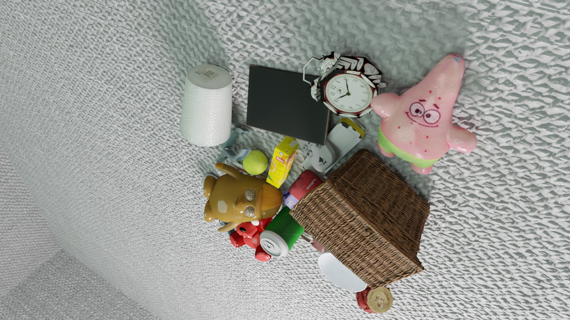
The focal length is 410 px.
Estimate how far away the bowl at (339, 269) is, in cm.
110.7
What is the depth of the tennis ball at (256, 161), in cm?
107.8
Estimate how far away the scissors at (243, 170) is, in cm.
112.7
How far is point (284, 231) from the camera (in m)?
1.078
